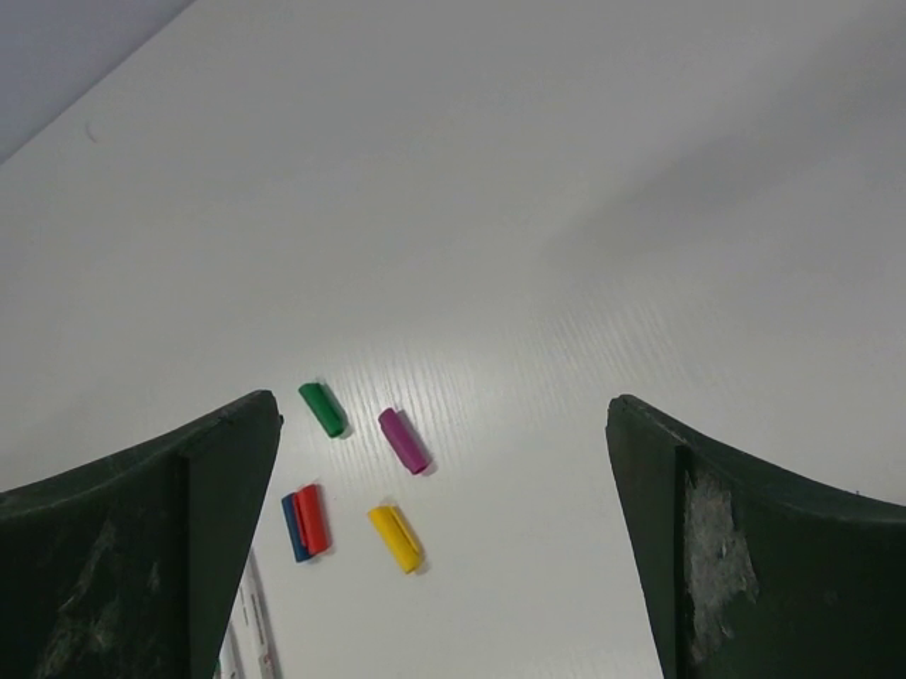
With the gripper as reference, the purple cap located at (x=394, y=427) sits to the left.
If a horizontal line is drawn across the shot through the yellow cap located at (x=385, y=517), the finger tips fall above it.
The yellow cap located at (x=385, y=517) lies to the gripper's left.
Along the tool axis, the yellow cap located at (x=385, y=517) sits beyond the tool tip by 4.1 centimetres.
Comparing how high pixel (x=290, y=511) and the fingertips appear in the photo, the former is lower.
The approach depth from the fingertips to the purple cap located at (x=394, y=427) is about 8.5 centimetres.
